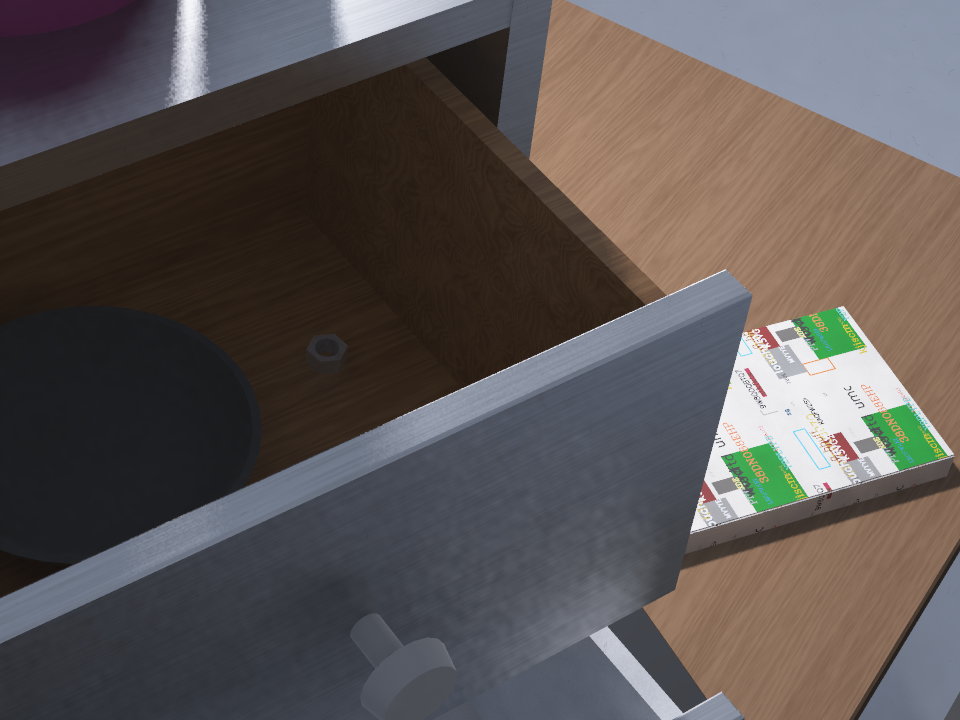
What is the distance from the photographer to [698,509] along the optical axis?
133.9 cm

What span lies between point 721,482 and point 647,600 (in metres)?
0.68

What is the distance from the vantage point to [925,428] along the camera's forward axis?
1406 millimetres

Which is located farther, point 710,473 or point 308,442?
point 710,473

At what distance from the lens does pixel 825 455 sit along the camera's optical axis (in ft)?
4.53

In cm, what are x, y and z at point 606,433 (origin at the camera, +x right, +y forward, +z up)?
(3.6, 59.9, -2.1)

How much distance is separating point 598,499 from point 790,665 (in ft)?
2.29

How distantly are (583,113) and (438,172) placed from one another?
94.4 centimetres

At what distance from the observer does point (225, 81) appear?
610mm

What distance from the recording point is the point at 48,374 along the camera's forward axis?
0.72 meters

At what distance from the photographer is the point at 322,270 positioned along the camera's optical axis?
782 millimetres

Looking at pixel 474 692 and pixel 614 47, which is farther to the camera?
pixel 614 47

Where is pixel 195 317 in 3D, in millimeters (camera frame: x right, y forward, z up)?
(-102, 759, 15)

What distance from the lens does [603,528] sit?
636 millimetres

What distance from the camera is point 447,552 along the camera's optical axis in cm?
58.9

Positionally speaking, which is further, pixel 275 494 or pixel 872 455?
pixel 872 455

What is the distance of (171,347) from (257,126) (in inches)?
3.53
